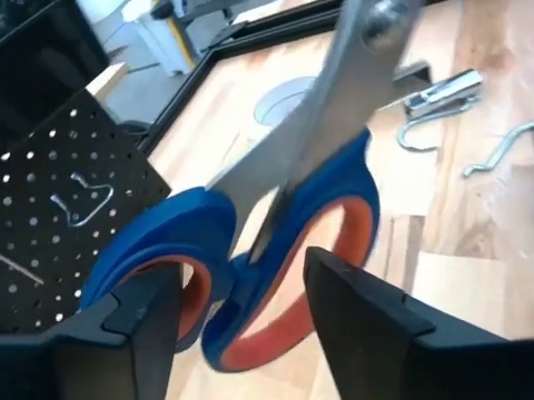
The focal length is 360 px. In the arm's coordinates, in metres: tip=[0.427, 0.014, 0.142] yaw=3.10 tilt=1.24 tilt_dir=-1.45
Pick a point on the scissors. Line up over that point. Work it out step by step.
Scissors: pixel (305, 161)
Going straight down, the gripper lands at: (250, 266)
Error right in the picture ≈ 0.025 m
Error up in the picture ≈ 0.014 m
Picture right, in the arm's axes = (cos(yaw), sin(yaw)) = (cos(3.10), sin(3.10)) = (-0.999, 0.042)
Picture up, in the arm's axes = (-sin(yaw), cos(yaw)) = (-0.042, -0.999)
Move = error right × picture right + error up × picture up = 0.025 × (-0.999, 0.042) + 0.014 × (-0.042, -0.999) = (-0.026, -0.013) m
Goal = tip + move = (0.427, 0.014) + (-0.026, -0.013) = (0.401, 0.001) m
Length of the move = √((-0.026)² + (-0.013)²) = 0.029 m
Lined up already (within 0.02 m)? 0.029 ≥ 0.02, so no
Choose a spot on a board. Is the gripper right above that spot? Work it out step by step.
Board: pixel (471, 251)
Going straight down, the gripper lands at: (250, 266)
Error right in the picture ≈ 0.096 m
Error up in the picture ≈ 0.078 m
Picture right, in the arm's axes = (cos(yaw), sin(yaw)) = (cos(3.10), sin(3.10)) = (-0.999, 0.042)
Picture up, in the arm's axes = (-sin(yaw), cos(yaw)) = (-0.042, -0.999)
Move = error right × picture right + error up × picture up = 0.096 × (-0.999, 0.042) + 0.078 × (-0.042, -0.999) = (-0.099, -0.074) m
Goal = tip + move = (0.427, 0.014) + (-0.099, -0.074) = (0.328, -0.060) m
Length of the move = √((-0.099)² + (-0.074)²) = 0.124 m
Lined up (within 0.02 m)? 0.124 ≥ 0.02, so no
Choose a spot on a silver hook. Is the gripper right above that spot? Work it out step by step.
Silver hook: pixel (72, 217)
Going straight down, the gripper lands at: (250, 266)
Error right in the picture ≈ -0.181 m
Error up in the picture ≈ 0.161 m
Picture right, in the arm's axes = (cos(yaw), sin(yaw)) = (cos(3.10), sin(3.10)) = (-0.999, 0.042)
Picture up, in the arm's axes = (-sin(yaw), cos(yaw)) = (-0.042, -0.999)
Move = error right × picture right + error up × picture up = -0.181 × (-0.999, 0.042) + 0.161 × (-0.042, -0.999) = (0.174, -0.168) m
Goal = tip + move = (0.427, 0.014) + (0.174, -0.168) = (0.601, -0.154) m
Length of the move = √(0.174² + (-0.168)²) = 0.242 m
Lined up (within 0.02 m)? 0.242 ≥ 0.02, so no
